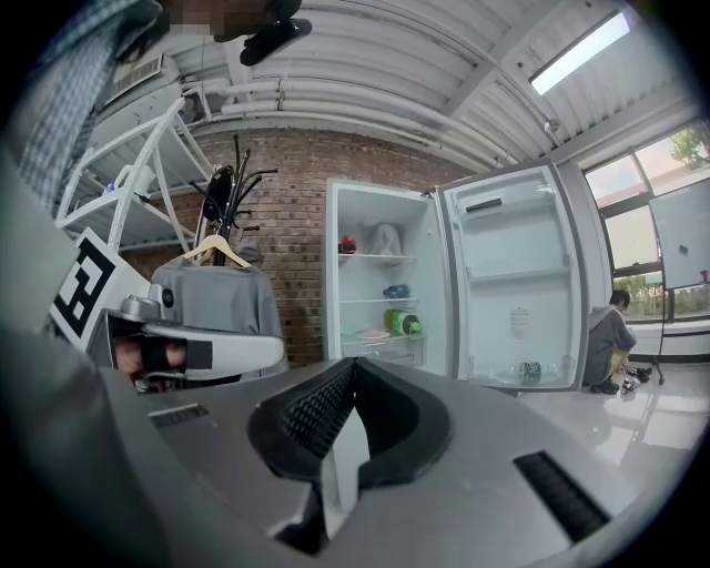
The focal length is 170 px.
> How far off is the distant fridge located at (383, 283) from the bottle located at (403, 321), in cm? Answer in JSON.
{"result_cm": 35.1}
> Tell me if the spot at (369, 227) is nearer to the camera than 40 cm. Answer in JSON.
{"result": false}
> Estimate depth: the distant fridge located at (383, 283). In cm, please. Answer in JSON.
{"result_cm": 103.3}
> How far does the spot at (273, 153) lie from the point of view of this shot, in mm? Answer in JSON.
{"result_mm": 1121}
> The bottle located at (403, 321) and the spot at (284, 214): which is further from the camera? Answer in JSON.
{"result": "spot at (284, 214)"}
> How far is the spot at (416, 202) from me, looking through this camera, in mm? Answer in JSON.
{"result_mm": 676}
